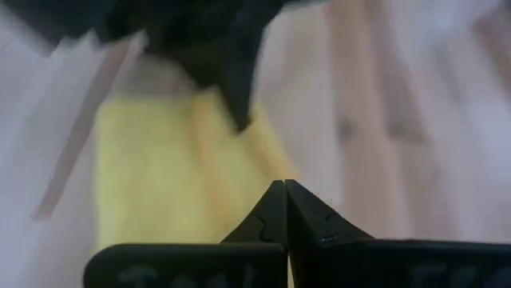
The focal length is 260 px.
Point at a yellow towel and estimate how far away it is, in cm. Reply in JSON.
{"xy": [185, 174], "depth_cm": 17.0}
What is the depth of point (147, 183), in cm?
16.4
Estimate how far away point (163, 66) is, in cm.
21.0
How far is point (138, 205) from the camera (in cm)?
15.7
